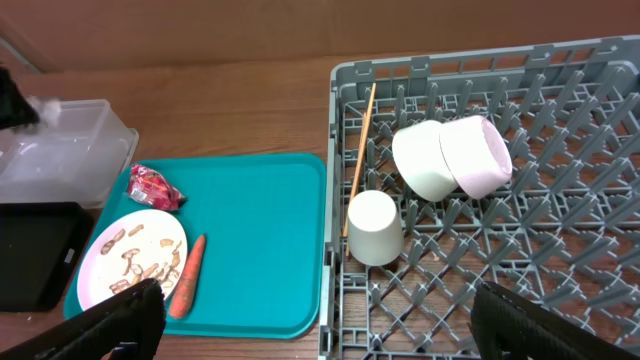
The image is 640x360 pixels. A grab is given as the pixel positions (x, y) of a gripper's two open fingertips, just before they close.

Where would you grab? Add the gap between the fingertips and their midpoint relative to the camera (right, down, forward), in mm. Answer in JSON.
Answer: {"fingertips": [[473, 202], [512, 224]], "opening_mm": 53, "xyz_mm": [228, 45, 422]}

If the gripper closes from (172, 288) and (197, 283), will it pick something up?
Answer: Yes

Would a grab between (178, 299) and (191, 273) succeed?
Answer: No

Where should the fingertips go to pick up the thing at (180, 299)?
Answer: [[170, 285], [200, 281]]

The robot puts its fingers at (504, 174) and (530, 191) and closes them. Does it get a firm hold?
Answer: No

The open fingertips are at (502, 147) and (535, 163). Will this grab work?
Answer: No

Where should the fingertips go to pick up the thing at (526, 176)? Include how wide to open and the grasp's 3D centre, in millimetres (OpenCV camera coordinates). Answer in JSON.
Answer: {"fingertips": [[512, 169], [536, 182]], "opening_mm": 33, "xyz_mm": [283, -4, 441]}

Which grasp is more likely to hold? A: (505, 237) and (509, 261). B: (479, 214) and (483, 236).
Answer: A

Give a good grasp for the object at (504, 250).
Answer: [[500, 238], [518, 257]]

